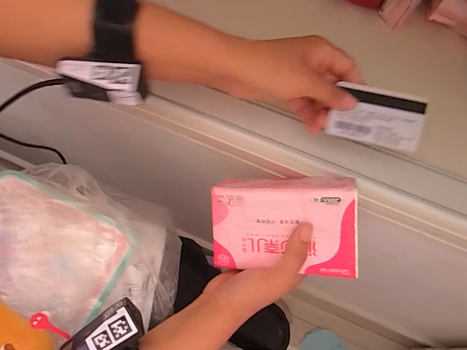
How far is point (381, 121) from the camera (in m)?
0.315
